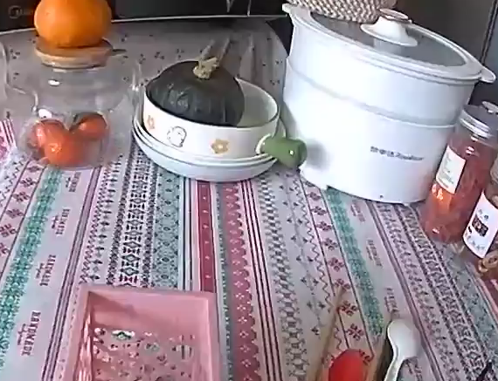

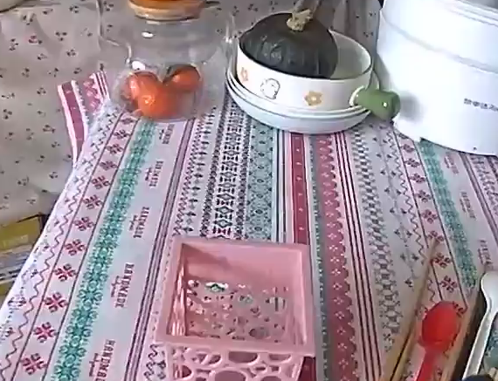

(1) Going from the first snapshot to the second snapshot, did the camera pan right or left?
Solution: left
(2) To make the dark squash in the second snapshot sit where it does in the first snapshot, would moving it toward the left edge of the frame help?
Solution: yes
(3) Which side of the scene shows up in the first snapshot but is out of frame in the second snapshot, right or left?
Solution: right
